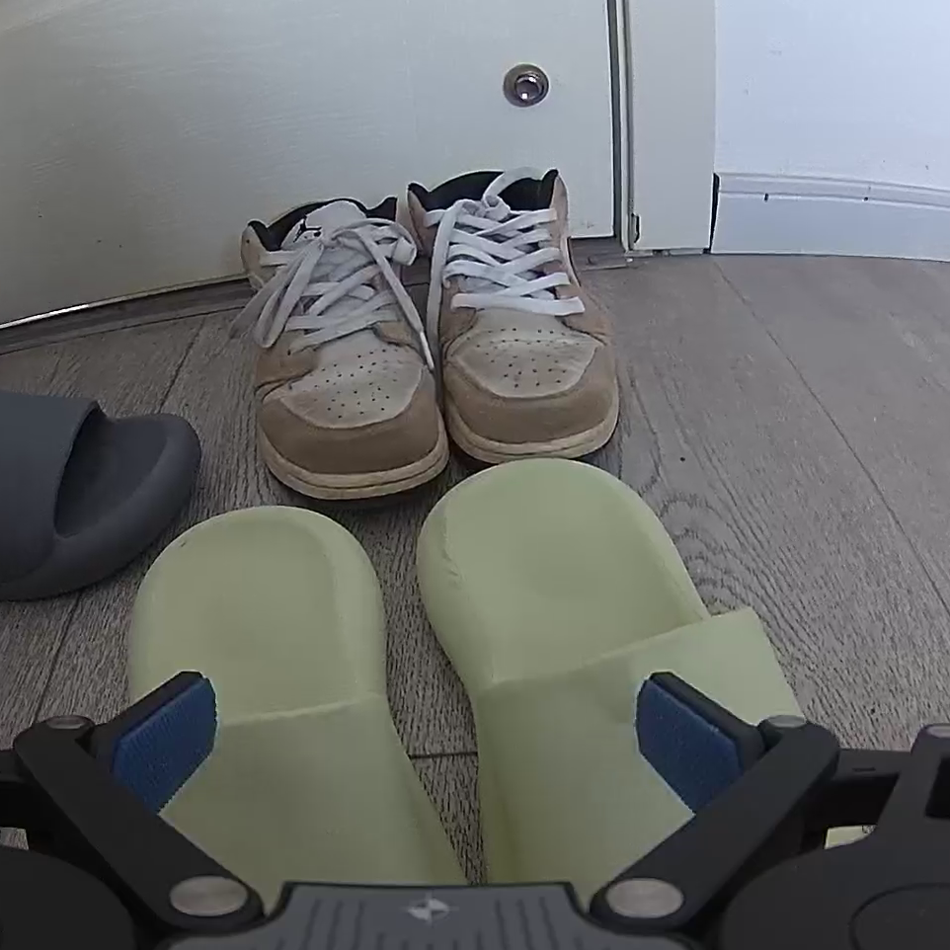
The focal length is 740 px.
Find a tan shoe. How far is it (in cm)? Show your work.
Position in the image: (342, 372)
Endpoints: (255, 364), (425, 336)
Size in pixels = √((425 − 255)² + (364 − 336)²) = 172 px
Real size ≈ 9.0 cm
Depth = focal length × real size ÷ size in pixels = 740 × 9.0 ÷ 172 = 38.7 cm
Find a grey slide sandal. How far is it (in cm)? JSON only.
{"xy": [30, 497], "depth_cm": 30.7}
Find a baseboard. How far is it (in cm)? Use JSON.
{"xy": [764, 216], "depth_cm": 50.6}
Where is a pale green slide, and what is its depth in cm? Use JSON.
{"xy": [260, 599], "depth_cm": 27.2}
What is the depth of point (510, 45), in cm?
43.6
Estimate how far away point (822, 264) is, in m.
0.510
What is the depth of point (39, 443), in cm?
32.0
